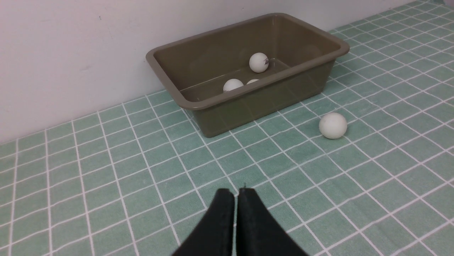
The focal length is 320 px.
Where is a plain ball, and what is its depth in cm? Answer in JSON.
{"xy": [231, 83], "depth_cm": 58.8}
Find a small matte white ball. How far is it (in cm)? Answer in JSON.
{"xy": [333, 122], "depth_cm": 47.8}
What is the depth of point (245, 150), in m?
0.50
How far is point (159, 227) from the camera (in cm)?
41.1
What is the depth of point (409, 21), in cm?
78.7
